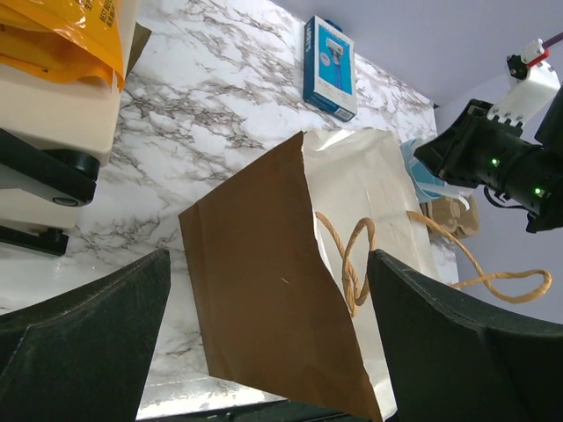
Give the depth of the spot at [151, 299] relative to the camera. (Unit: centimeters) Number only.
12.6
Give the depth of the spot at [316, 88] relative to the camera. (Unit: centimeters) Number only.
63.6
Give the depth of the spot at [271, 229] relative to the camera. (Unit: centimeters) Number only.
28.5
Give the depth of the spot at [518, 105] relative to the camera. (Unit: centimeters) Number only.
37.8
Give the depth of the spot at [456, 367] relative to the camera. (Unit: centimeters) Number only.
7.5
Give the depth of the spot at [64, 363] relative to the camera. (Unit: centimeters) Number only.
7.7
